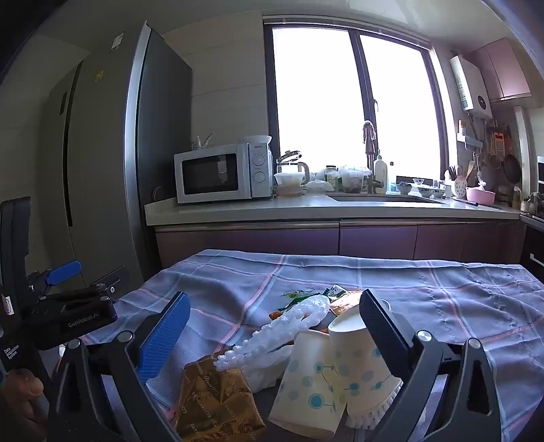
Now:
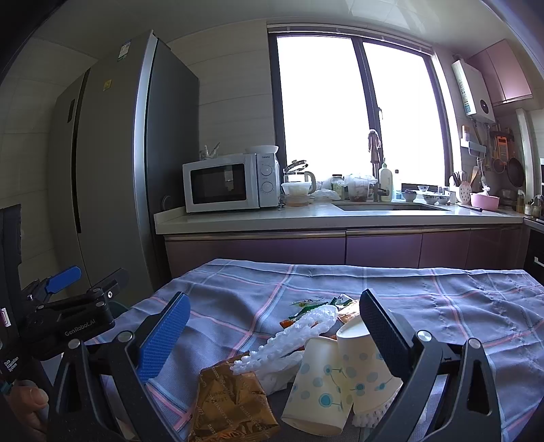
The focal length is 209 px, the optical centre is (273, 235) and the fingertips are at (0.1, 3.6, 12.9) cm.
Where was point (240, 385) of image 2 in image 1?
[225, 381]
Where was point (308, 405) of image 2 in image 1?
[296, 406]
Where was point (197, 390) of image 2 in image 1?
[181, 386]
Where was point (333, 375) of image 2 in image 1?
[325, 373]
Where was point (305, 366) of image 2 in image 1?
[294, 363]
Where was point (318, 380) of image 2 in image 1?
[307, 379]
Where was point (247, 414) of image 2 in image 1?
[231, 413]
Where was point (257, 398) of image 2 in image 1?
[242, 397]
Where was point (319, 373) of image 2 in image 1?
[309, 372]
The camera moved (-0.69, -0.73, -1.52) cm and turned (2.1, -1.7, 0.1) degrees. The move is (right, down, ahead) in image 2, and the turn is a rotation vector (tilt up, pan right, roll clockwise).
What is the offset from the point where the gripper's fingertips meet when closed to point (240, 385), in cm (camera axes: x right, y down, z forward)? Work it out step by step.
Match in image 1: (225, 381)
Lens distortion: too large to triangulate
Depth by eye ~ 16.0 cm
Right of the camera ~ -3.2 cm
Down from the camera ~ 14.2 cm
Offset = (right, down, depth) - fingertips = (-3.2, 14.2, 16.0) - (0.1, 3.6, 12.9) = (-3.3, 10.6, 3.1) cm
Between the fingers? no
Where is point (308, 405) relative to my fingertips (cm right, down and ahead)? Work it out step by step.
Match in image 1: (296, 406)
Lens distortion: too large to triangulate
Depth by eye ~ 11.5 cm
Right of the camera ~ 2.6 cm
Down from the camera ~ 12.6 cm
Offset = (right, down, depth) - fingertips = (2.6, 12.6, 11.5) - (0.1, 3.6, 12.9) = (2.5, 9.0, -1.4) cm
Between the fingers? no
